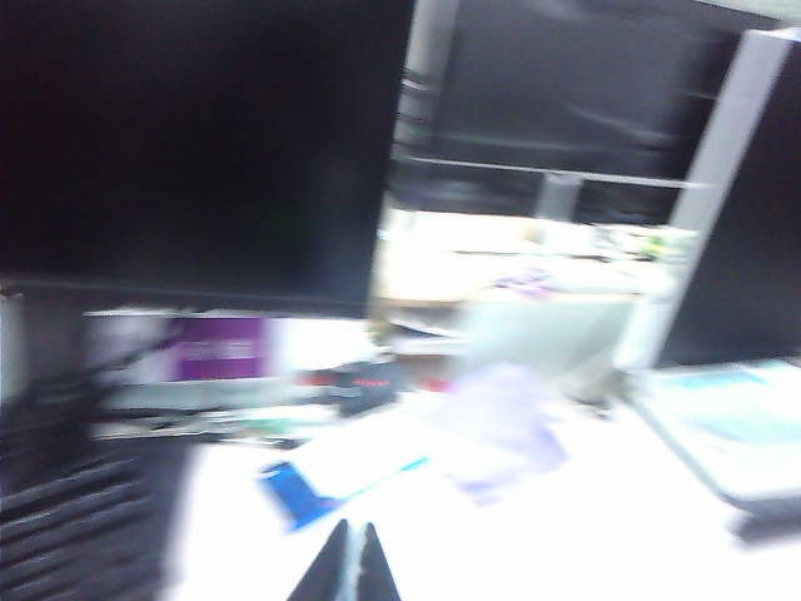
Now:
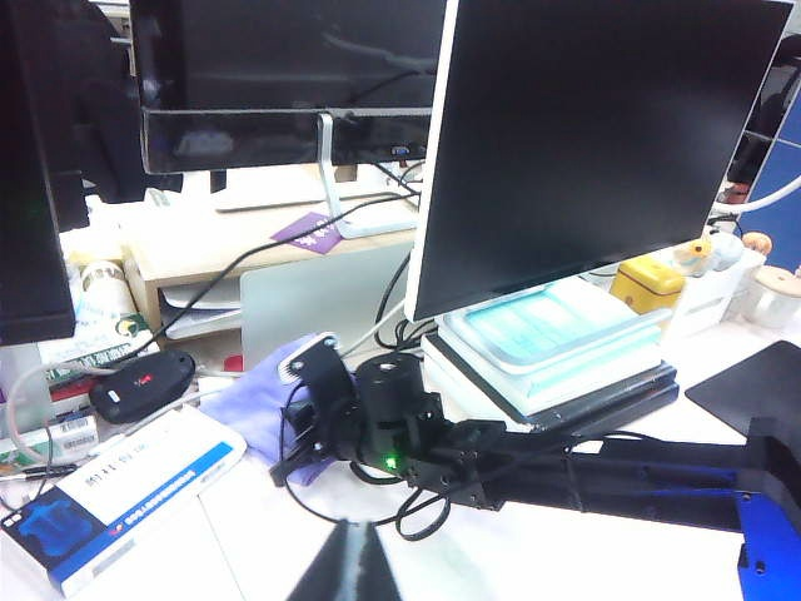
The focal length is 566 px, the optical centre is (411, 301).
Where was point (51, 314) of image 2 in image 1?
[359, 302]
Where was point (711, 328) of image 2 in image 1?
out of view
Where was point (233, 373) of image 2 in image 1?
[437, 393]
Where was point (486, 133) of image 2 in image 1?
[753, 201]
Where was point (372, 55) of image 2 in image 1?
[612, 126]
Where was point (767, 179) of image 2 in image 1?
out of view
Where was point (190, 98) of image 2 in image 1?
[449, 150]
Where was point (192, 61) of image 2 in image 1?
[458, 119]
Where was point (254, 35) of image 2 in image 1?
[514, 101]
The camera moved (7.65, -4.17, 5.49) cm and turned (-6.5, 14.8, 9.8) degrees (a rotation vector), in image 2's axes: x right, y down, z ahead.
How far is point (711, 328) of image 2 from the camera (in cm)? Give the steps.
Same point in image 1: out of view, so can't triangulate
Depth: about 99.5 cm
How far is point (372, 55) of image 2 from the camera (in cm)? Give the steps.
Same point in image 1: (612, 126)
Lens distortion: small
Corrected for the turn = (612, 126) rotated by (6.5, -14.8, -9.8) degrees = (426, 44)
Shift in x = 426 - 372 = 54 px
Pixels from centre = 426 - 411 = 15 px
Depth = (focal length * move right - pixels from centre * move ahead) / shift = (566 * 7.65 - 15 * 5.49) / 54 = (4329.9 - 82.35) / 54 = 4247.55 / 54 = 78.7 cm
